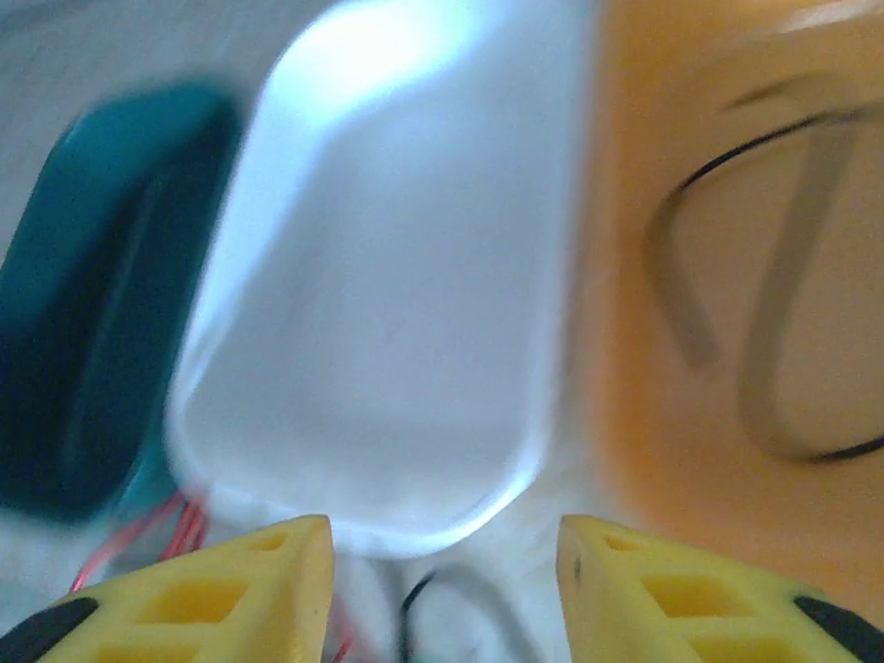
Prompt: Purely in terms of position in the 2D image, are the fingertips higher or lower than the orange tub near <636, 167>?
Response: lower

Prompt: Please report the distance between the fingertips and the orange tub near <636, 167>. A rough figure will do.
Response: 8 inches

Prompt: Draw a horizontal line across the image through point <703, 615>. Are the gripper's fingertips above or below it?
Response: above

